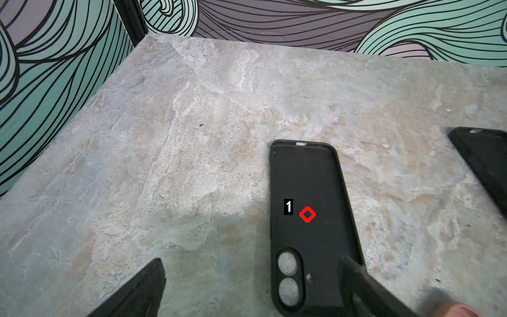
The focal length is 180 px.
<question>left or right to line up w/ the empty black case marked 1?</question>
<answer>Right</answer>
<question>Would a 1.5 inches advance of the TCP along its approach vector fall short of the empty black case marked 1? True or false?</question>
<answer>True</answer>
